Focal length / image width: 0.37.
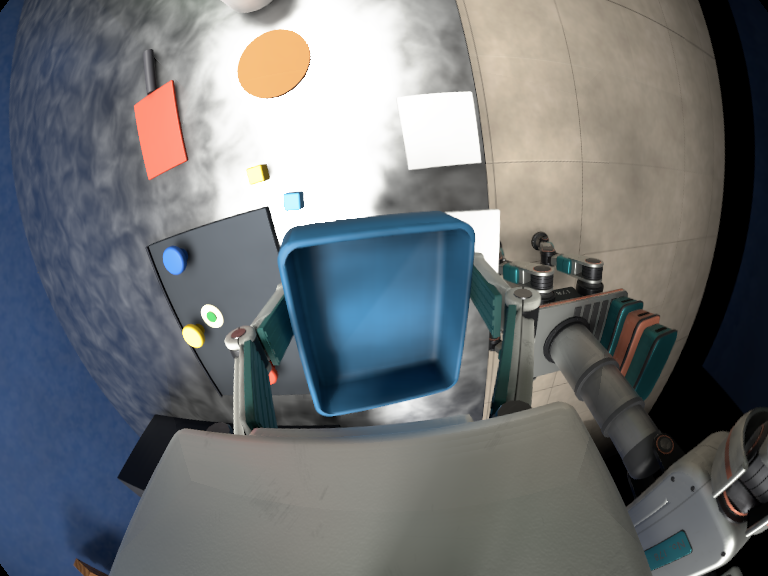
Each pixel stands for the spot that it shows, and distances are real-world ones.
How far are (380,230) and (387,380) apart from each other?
11.7 cm

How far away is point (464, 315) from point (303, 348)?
0.09 meters

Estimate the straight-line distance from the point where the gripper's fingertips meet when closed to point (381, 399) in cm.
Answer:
7.4

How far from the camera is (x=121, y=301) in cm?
37.7

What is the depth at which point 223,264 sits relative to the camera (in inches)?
13.18

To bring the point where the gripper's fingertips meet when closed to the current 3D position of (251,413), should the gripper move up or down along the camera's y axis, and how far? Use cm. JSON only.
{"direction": "down", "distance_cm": 3.9}

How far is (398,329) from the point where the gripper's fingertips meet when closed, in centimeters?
3.6

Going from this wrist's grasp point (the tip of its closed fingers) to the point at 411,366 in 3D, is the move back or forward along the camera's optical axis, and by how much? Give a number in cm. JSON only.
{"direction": "forward", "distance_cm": 3.8}

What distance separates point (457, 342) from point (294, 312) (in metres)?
0.10

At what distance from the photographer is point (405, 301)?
18.6 cm

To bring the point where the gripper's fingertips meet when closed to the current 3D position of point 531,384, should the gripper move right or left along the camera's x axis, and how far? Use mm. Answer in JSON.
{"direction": "right", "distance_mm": 51}

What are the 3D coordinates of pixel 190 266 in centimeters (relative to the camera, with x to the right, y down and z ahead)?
(-27.1, -3.0, 33.5)

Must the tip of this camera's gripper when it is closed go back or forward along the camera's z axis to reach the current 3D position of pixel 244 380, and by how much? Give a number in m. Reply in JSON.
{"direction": "back", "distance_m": 0.076}

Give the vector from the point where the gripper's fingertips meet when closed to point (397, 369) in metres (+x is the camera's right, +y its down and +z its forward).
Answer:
(0.013, 0.059, 0.035)

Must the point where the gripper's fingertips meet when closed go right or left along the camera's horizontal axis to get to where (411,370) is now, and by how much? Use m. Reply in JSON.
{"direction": "right", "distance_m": 0.023}

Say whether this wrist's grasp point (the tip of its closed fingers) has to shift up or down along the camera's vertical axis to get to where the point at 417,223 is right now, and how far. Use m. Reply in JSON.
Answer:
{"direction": "up", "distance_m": 0.033}

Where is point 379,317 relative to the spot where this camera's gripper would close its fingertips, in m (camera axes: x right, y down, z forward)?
(0.000, 0.017, 0.014)

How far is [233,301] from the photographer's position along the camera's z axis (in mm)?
360

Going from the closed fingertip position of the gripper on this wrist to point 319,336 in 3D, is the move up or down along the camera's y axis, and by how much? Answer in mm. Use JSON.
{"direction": "down", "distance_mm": 30}

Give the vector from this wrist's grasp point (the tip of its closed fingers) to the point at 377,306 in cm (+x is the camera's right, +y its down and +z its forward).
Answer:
(-0.2, 1.0, 1.0)
